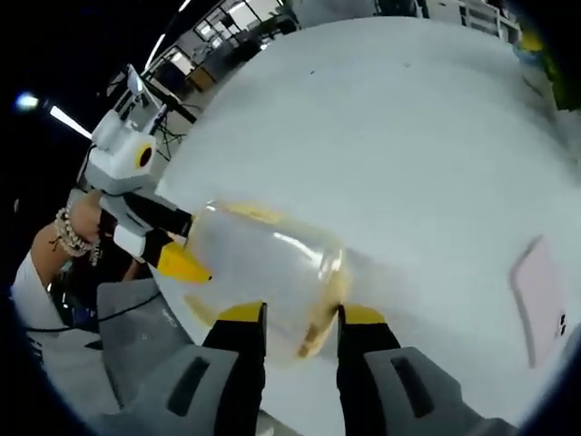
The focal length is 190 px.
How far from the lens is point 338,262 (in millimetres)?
186

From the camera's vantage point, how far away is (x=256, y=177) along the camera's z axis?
0.954 ft

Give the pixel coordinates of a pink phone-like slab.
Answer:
(540,295)

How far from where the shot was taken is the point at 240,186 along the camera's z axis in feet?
0.992

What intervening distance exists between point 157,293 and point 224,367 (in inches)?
17.65

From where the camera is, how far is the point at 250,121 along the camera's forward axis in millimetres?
374

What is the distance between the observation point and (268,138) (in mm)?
316

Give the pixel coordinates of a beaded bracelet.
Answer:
[68, 232]

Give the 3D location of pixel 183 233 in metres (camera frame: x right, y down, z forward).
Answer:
(-0.141, 0.016, 0.207)

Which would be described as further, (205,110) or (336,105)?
(205,110)

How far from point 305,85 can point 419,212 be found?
13.50 inches

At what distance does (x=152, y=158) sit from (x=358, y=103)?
11.68 inches

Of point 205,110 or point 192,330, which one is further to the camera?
point 205,110

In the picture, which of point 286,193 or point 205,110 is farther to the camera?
point 205,110

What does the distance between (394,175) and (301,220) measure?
0.119 meters

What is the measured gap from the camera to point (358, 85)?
26.7 cm

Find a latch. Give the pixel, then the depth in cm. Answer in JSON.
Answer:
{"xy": [322, 313], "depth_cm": 11.9}

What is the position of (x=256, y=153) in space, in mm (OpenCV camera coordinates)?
(-72, -116, 315)

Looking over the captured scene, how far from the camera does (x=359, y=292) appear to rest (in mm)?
169

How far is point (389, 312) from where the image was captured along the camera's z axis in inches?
5.86
